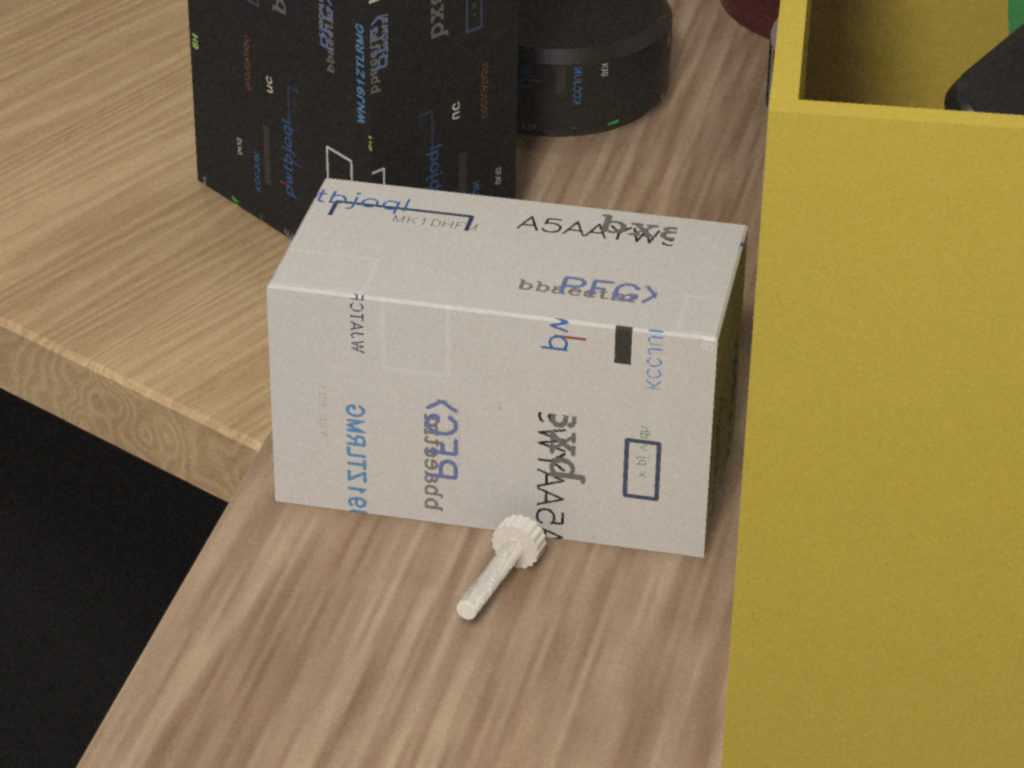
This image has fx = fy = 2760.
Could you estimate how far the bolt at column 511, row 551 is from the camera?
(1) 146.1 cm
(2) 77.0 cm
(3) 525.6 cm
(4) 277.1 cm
(2)

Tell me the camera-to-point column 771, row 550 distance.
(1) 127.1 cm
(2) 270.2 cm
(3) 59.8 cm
(3)

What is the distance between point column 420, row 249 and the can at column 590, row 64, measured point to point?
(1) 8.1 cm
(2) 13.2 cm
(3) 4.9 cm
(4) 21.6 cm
(4)

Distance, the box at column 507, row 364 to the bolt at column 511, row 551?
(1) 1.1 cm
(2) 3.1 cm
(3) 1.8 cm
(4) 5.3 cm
(4)

